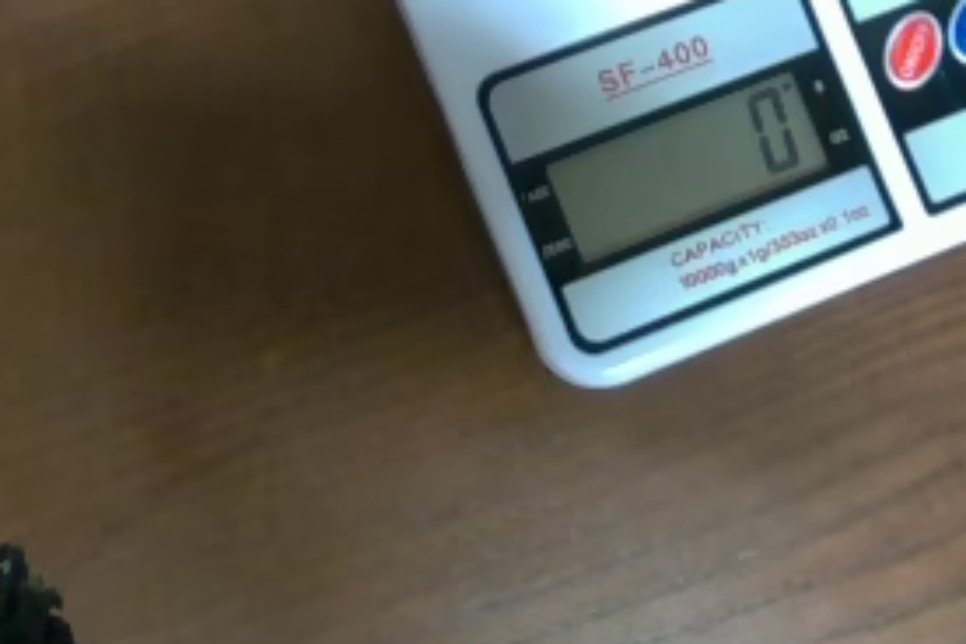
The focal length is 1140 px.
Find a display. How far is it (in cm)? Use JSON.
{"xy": [729, 148], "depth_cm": 21.7}
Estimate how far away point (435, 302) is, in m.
0.225
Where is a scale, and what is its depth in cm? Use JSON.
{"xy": [817, 29], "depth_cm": 22.1}
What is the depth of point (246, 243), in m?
0.225
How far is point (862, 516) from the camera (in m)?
0.222
